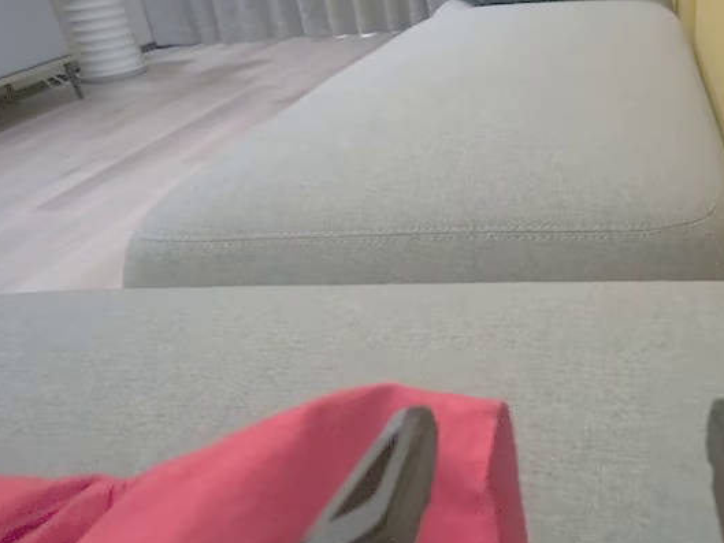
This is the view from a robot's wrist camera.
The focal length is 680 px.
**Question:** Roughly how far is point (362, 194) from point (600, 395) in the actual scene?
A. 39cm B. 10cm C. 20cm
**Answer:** A.

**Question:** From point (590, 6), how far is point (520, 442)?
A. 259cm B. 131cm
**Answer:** B.

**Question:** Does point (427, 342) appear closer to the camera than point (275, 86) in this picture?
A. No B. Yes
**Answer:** B.

